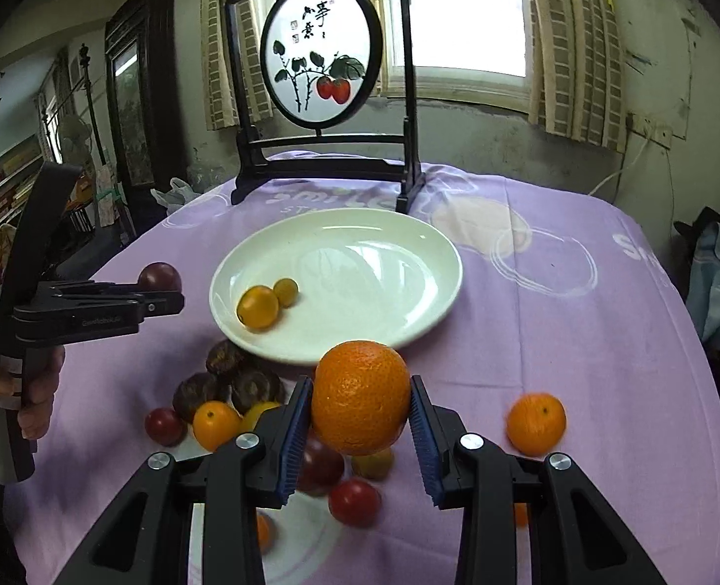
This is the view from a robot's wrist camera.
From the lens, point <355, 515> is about 13.4 cm away.
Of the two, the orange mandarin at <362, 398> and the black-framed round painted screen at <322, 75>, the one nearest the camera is the orange mandarin.
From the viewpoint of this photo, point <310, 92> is 44.5 cm away.
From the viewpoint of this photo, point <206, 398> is 20.0 cm away.
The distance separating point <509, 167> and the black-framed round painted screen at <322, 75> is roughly 79.2 cm.
